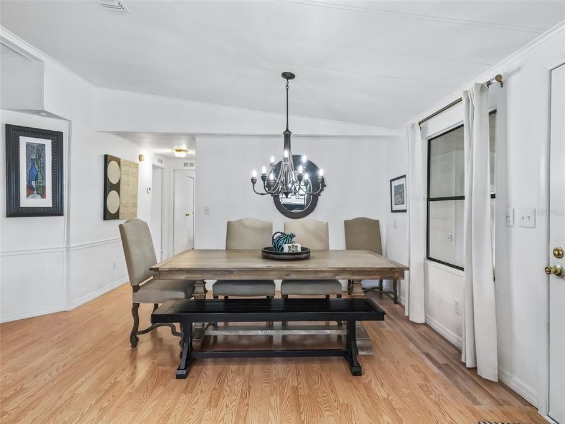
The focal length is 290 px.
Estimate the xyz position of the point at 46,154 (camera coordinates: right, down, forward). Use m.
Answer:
(-2.58, -0.63, 3.15)

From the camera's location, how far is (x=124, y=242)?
244 centimetres

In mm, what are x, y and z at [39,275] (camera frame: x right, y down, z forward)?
(-2635, 685, 3117)

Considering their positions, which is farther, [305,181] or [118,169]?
[118,169]

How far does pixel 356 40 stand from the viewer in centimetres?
198

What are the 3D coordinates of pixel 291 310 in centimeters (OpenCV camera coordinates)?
(7, 74, 216)

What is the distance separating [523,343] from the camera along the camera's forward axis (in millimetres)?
1820

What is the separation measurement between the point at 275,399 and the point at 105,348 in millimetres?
1569

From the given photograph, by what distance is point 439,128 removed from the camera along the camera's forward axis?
278cm

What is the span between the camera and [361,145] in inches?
162

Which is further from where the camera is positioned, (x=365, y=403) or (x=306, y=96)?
(x=306, y=96)

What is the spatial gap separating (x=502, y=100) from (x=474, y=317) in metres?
1.52

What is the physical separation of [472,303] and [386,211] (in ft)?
6.94

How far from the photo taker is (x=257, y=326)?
2764mm

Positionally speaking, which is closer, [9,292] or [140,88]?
[9,292]

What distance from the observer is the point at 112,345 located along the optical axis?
2457 millimetres

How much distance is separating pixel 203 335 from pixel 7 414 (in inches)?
47.6

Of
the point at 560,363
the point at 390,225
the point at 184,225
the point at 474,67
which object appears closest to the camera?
the point at 560,363

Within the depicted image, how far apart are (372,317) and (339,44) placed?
1982 millimetres

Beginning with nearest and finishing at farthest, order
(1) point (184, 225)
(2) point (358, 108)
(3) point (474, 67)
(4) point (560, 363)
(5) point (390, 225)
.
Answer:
(4) point (560, 363)
(3) point (474, 67)
(2) point (358, 108)
(5) point (390, 225)
(1) point (184, 225)

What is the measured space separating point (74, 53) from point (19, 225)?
1839 millimetres

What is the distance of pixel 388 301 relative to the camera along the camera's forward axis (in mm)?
3666

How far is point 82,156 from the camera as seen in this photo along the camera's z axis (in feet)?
11.4
